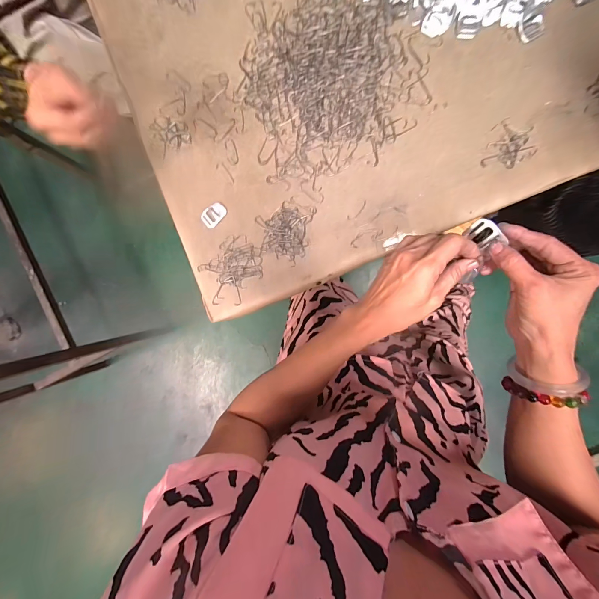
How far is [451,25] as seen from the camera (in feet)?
1.338

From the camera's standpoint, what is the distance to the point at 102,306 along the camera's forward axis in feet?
4.442

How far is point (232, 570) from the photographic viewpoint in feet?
0.533

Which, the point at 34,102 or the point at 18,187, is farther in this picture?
the point at 18,187

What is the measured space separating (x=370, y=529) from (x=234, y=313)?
329mm

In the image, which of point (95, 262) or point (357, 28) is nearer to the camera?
point (357, 28)

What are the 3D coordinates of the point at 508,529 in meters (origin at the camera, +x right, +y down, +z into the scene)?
(0.162, 0.178, 0.232)

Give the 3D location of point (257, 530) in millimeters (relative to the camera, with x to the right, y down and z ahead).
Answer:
(-25, 141, 183)

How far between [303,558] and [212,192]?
1.476ft

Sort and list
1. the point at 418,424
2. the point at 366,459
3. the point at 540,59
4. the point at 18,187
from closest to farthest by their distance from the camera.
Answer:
the point at 366,459 → the point at 418,424 → the point at 540,59 → the point at 18,187

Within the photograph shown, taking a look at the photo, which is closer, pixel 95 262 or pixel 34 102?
pixel 34 102

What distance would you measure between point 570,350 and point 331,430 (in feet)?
0.757

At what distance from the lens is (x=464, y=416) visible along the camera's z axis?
0.409 metres

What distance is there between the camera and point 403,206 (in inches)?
16.82

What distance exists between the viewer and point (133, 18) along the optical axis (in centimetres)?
46.9

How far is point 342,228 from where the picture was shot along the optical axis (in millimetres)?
440

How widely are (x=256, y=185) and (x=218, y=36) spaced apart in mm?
234

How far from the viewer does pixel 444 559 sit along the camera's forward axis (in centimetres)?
21.0

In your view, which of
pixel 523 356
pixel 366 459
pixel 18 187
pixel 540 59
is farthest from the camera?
pixel 18 187

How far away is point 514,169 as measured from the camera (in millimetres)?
404

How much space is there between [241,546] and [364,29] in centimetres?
59.5

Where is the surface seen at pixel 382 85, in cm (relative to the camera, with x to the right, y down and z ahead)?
(11.8, -30.4, 42.5)

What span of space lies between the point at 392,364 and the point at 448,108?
0.374m
